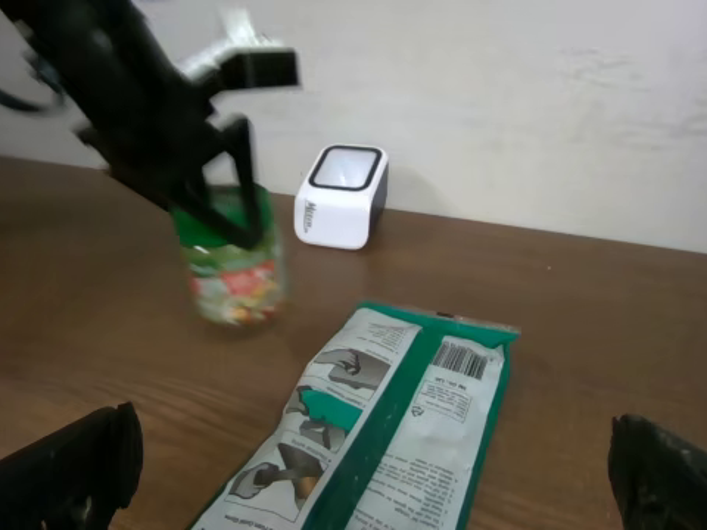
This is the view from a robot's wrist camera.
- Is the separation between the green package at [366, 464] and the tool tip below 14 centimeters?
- no
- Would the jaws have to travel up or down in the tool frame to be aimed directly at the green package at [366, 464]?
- down
